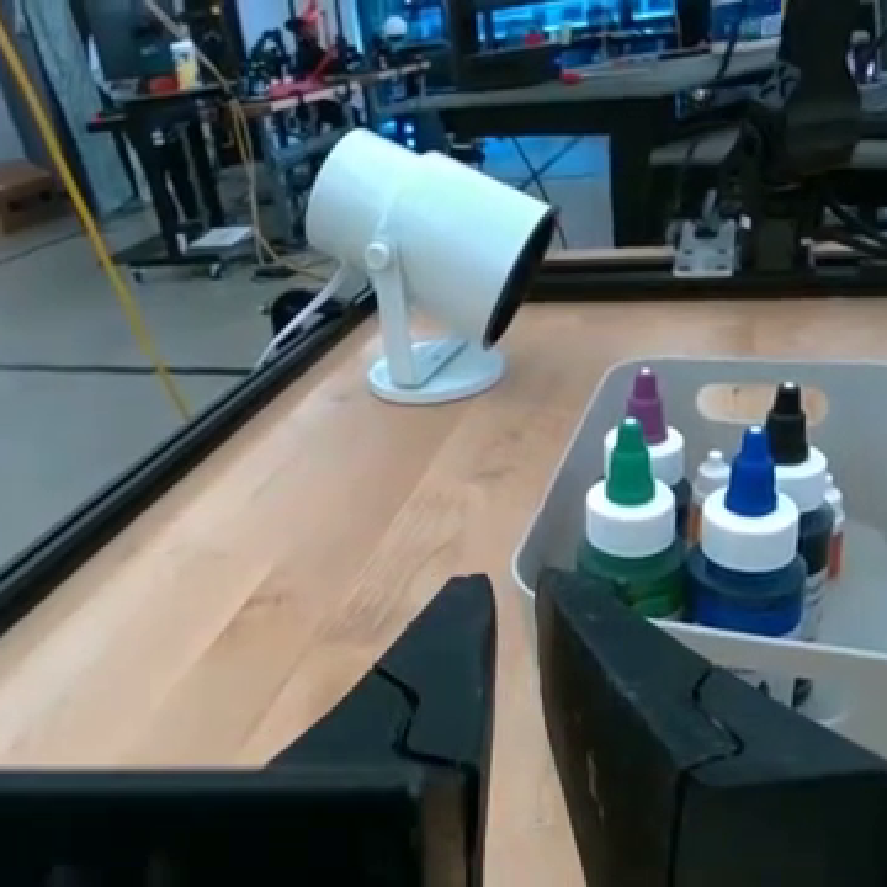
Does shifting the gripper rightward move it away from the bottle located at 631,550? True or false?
False.
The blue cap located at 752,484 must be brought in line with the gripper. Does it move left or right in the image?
Left.
